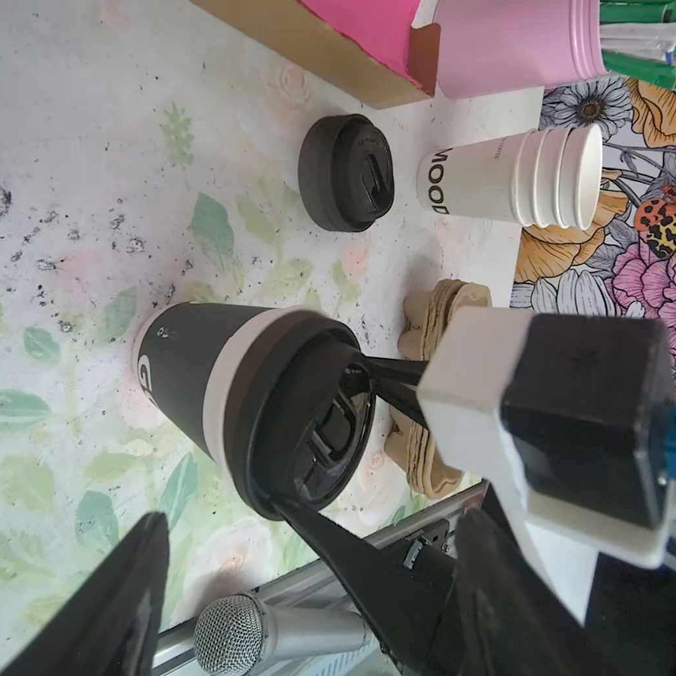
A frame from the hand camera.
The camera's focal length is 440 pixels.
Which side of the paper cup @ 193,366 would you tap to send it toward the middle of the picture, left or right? left
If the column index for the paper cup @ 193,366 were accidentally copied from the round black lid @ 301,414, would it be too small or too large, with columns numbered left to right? too large
